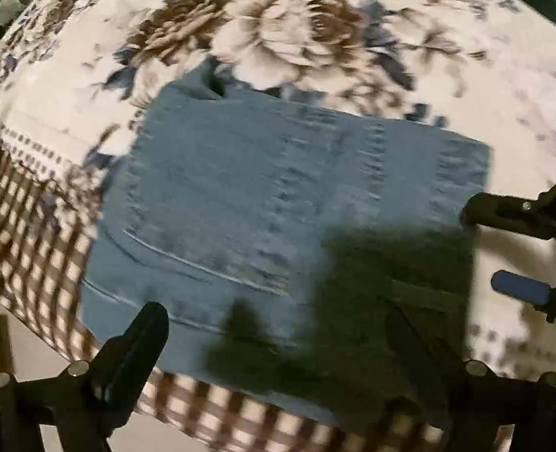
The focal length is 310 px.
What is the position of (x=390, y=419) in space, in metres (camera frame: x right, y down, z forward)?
(0.090, 0.156, 0.198)

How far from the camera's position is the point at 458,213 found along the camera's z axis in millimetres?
215

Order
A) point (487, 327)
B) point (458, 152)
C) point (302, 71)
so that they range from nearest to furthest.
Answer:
point (487, 327), point (458, 152), point (302, 71)

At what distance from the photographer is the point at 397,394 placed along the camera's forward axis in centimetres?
19.5

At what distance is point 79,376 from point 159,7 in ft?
1.56

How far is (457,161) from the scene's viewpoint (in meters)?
0.23

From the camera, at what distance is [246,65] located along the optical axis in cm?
28.9

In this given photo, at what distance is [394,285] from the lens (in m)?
0.21

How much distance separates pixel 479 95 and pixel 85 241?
1.428 ft

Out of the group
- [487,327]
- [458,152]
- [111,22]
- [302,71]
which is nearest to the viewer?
[487,327]

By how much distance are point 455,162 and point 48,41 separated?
684mm

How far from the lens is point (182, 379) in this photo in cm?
22.5

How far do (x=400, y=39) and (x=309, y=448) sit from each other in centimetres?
41.3

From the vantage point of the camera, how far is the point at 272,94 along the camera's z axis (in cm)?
27.6

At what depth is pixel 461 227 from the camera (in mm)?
212

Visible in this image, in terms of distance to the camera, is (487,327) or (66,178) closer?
(487,327)

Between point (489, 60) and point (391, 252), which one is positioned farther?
point (489, 60)

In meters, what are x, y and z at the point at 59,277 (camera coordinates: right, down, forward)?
(-0.234, 0.057, 0.263)

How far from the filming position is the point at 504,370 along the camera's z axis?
18.8 cm

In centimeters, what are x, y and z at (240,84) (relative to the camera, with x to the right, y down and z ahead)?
(-3.8, -14.2, 28.3)

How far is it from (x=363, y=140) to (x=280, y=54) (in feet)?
0.46

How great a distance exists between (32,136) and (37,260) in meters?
0.19

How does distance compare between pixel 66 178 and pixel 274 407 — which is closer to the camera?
pixel 274 407
